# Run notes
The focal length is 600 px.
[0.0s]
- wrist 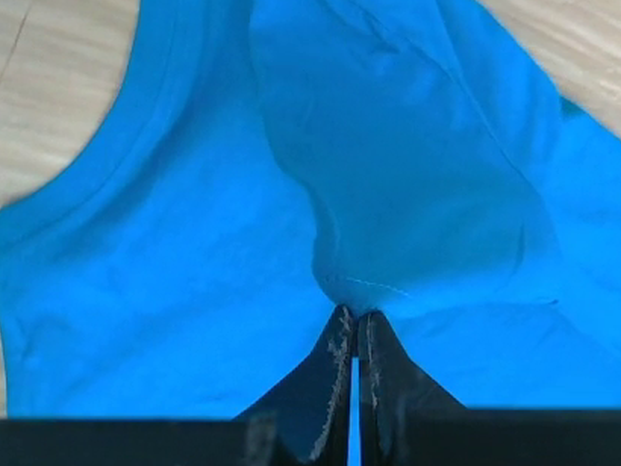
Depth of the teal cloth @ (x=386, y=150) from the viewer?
The camera is separated from the teal cloth @ (x=386, y=150) by 27.8 centimeters.
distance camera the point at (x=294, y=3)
From the lens, the point at (x=294, y=3) is about 26.7 centimeters away.
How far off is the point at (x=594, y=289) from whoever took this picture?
From the viewpoint of this photo, the point at (x=594, y=289) is 37.3 centimeters away.
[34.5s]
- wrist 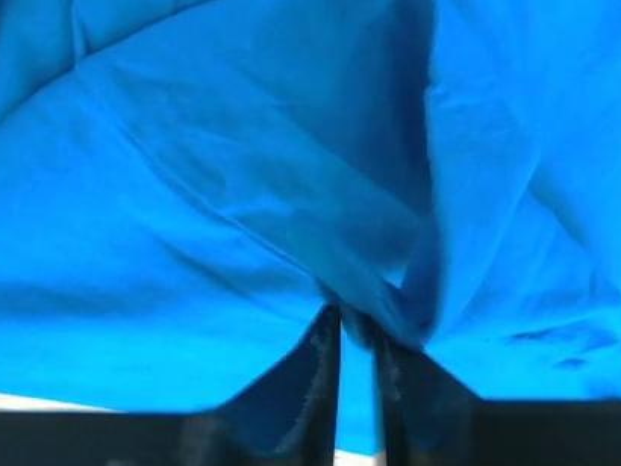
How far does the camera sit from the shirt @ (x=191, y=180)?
The camera's distance to the shirt @ (x=191, y=180) comes out to 15.1 centimeters.
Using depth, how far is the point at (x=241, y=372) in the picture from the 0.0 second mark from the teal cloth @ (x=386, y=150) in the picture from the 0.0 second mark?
The distance separating the point at (x=241, y=372) in the picture from the 0.0 second mark and the teal cloth @ (x=386, y=150) in the picture from the 0.0 second mark is roughly 14.4 centimeters.
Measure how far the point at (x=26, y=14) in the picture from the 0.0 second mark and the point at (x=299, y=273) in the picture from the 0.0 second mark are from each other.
The real-world distance between the point at (x=26, y=14) in the picture from the 0.0 second mark and the point at (x=299, y=273) in the picture from the 0.0 second mark is approximately 16.2 centimeters.
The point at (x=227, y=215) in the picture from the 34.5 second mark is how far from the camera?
The estimated depth of the point at (x=227, y=215) in the picture from the 34.5 second mark from the camera is 15.9 centimeters.
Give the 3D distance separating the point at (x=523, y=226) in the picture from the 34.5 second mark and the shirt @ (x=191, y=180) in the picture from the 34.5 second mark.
The shirt @ (x=191, y=180) in the picture from the 34.5 second mark lies at a distance from the point at (x=523, y=226) in the picture from the 34.5 second mark of about 10.1 centimeters.
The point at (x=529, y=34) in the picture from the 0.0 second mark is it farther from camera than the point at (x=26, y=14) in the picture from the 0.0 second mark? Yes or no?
yes
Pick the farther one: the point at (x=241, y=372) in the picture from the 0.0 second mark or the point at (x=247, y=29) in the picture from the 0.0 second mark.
Between the point at (x=247, y=29) in the picture from the 0.0 second mark and the point at (x=241, y=372) in the picture from the 0.0 second mark, the one that lies farther from the camera is the point at (x=241, y=372) in the picture from the 0.0 second mark.
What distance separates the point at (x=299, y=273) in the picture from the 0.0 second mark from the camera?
The camera is separated from the point at (x=299, y=273) in the picture from the 0.0 second mark by 30.8 centimeters.
